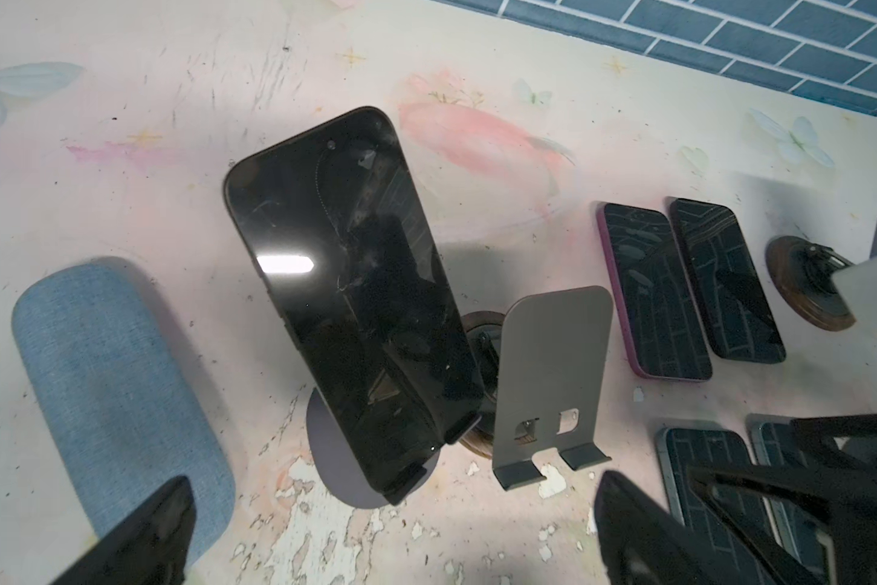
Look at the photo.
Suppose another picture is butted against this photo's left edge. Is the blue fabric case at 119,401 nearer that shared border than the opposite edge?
yes
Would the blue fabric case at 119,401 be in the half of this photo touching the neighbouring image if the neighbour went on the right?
no
